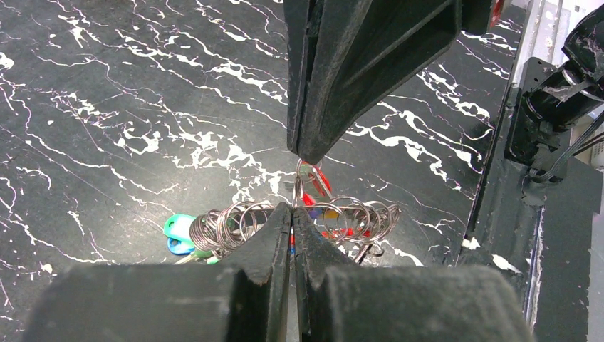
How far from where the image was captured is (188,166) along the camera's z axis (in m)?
0.301

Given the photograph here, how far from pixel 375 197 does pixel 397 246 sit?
53 millimetres

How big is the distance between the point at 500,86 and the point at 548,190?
0.156 metres

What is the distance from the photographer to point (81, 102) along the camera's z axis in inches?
12.49

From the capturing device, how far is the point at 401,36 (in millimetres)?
108

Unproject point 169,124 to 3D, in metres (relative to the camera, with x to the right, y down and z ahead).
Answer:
(-0.132, -0.052, 0.319)

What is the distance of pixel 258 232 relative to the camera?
104 millimetres

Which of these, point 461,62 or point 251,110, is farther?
point 461,62

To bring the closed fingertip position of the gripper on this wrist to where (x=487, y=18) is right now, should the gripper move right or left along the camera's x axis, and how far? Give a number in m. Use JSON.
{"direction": "right", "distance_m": 0.071}

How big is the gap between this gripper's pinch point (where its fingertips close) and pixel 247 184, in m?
0.158

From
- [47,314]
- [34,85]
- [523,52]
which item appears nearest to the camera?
[47,314]

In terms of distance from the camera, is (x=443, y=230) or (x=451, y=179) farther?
(x=451, y=179)

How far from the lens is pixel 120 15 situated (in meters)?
0.383

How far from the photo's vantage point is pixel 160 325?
0.096 feet

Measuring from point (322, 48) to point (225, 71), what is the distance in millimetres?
290

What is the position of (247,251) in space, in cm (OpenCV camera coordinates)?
(-1.4, 2.2, 8.7)

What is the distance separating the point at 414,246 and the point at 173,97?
29.4cm

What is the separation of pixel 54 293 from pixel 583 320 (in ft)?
1.322

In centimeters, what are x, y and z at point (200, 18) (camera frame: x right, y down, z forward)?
(-12.5, -20.3, 39.9)

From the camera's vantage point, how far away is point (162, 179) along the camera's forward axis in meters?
0.291

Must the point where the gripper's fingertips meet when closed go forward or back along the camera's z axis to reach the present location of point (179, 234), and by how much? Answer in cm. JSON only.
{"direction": "forward", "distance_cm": 10.7}

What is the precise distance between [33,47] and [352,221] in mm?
409

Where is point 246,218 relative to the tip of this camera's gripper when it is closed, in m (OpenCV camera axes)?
(-0.024, 0.005, 0.012)

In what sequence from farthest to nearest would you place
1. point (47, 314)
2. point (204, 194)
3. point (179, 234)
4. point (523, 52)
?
point (523, 52)
point (204, 194)
point (179, 234)
point (47, 314)

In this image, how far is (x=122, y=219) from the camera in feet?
0.883

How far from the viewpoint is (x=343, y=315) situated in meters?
0.030

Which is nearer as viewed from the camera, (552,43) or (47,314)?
(47,314)
